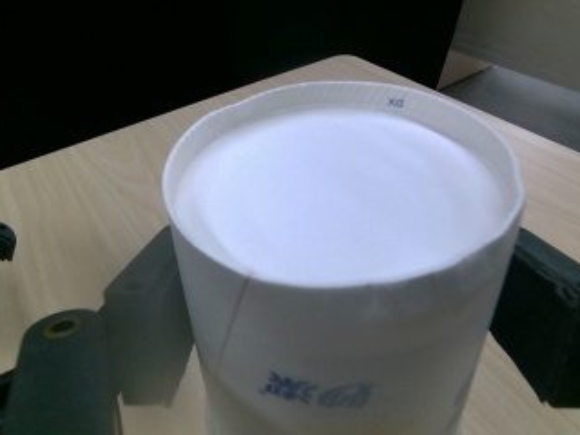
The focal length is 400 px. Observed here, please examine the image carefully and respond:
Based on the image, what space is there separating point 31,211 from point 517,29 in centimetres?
158.0

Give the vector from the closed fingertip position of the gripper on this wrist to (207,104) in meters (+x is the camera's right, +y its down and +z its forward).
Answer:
(-0.113, -0.145, 0.374)

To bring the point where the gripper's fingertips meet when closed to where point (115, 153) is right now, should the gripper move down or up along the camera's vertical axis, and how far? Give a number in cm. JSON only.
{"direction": "up", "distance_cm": 7.4}

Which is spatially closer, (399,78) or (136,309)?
(136,309)

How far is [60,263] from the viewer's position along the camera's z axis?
0.308 metres

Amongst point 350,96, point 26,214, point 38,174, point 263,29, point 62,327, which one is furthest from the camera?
point 263,29

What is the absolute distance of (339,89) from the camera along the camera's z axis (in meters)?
0.089

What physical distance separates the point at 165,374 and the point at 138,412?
0.176 metres

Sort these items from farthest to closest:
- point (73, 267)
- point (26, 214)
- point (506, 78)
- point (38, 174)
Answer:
point (506, 78) → point (38, 174) → point (26, 214) → point (73, 267)

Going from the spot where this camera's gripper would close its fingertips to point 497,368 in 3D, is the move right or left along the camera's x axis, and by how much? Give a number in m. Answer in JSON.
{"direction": "right", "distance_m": 0.107}

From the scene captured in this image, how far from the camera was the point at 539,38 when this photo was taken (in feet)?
4.302

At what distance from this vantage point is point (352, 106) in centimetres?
8.9

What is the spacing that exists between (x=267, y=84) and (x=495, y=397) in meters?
0.435

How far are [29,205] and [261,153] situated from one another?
1.212 ft

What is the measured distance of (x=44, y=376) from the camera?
54 mm

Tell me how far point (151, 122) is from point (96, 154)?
2.97 inches

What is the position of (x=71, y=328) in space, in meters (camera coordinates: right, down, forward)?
(-0.034, 0.017, 0.063)

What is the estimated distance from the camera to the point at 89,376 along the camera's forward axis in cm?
5.4

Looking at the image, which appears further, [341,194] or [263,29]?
[263,29]

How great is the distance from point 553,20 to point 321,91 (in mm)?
1572

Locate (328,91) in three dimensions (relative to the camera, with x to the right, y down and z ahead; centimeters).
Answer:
(0.9, -2.8, 8.9)

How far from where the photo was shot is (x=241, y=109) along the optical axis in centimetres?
8.4

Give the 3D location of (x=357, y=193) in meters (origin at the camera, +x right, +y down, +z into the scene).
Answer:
(0.012, -0.004, 0.069)

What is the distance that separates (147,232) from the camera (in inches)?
12.81

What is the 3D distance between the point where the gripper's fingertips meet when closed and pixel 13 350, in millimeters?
249

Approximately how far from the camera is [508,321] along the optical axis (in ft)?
0.264
